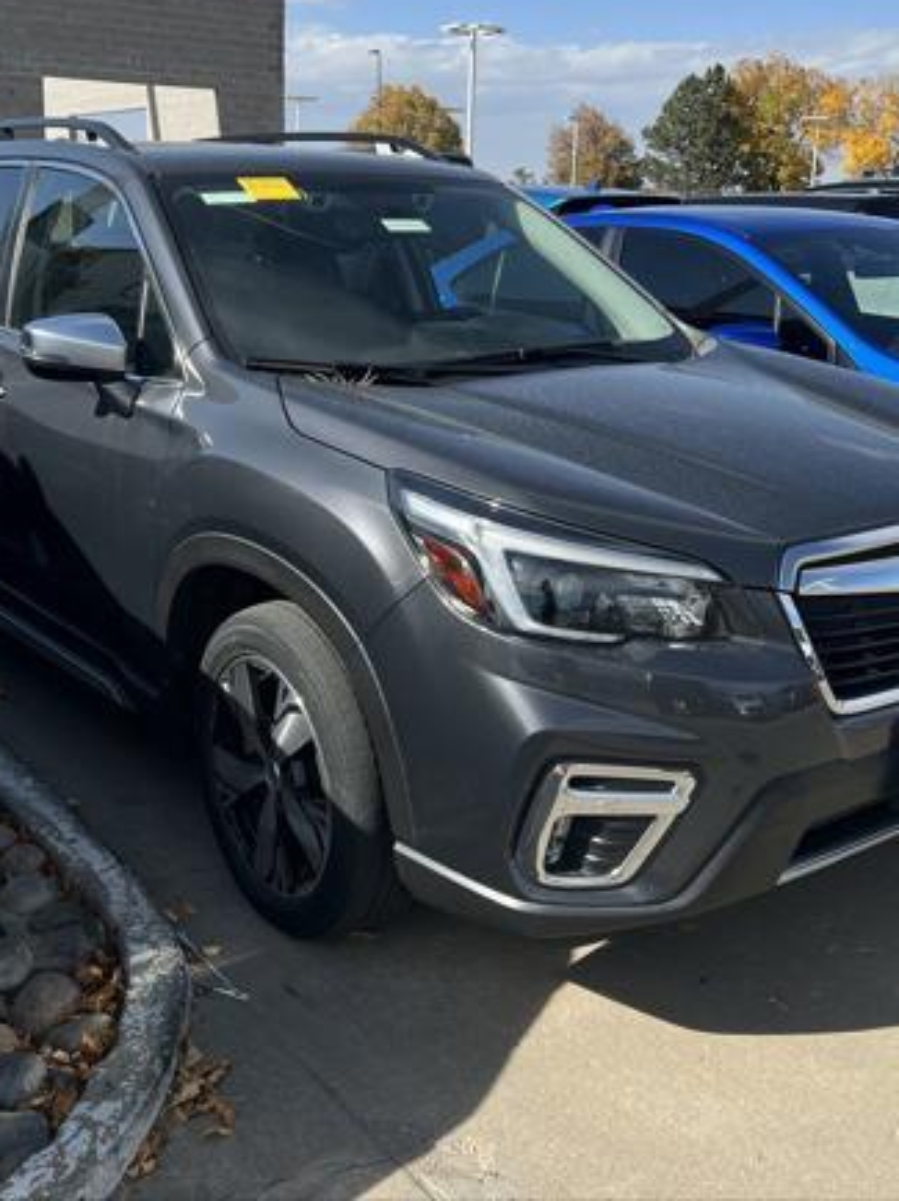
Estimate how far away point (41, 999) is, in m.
2.82
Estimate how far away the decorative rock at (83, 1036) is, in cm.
272.7
